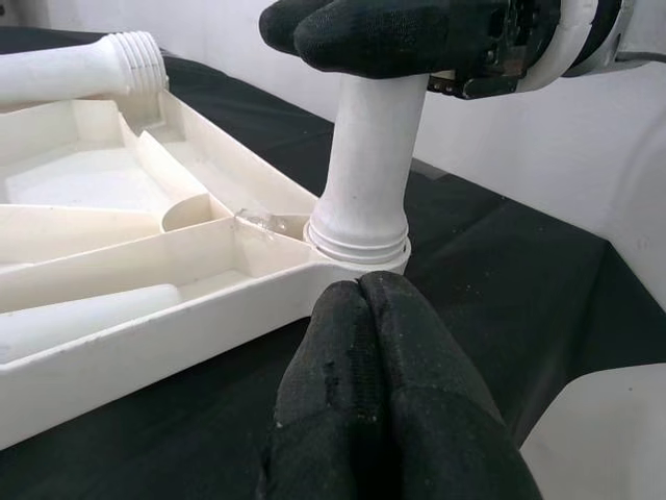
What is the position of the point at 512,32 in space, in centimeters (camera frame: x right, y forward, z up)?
(6.0, 14.6, 7.5)

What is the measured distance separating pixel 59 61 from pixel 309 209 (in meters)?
0.24

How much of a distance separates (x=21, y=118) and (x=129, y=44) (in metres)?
0.10

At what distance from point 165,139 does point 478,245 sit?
0.28 meters

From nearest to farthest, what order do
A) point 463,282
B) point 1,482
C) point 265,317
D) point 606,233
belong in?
point 1,482 → point 265,317 → point 463,282 → point 606,233

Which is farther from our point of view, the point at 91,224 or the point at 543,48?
the point at 91,224

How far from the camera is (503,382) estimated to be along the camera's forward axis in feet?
0.69

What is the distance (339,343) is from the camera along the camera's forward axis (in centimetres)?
6.9

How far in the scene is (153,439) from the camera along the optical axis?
16.0 centimetres

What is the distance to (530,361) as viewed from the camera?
0.749 feet

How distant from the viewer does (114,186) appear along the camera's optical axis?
294 mm

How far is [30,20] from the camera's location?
982 millimetres

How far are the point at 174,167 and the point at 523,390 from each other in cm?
24.6

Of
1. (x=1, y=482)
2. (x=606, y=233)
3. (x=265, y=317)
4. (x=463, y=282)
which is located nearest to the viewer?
(x=1, y=482)

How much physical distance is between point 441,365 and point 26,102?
376 mm

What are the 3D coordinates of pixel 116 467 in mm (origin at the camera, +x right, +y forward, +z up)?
(-79, 150, -77)

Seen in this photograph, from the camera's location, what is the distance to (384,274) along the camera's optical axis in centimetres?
9.0

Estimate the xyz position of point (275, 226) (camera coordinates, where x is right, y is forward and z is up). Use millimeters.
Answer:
(-34, 226, 13)

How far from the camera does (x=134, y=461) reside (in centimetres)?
15.3

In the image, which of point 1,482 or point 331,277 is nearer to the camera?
point 1,482

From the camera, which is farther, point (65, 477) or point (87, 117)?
point (87, 117)

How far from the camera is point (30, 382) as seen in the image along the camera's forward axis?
0.14m

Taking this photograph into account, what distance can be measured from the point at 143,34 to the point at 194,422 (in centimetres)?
32.0
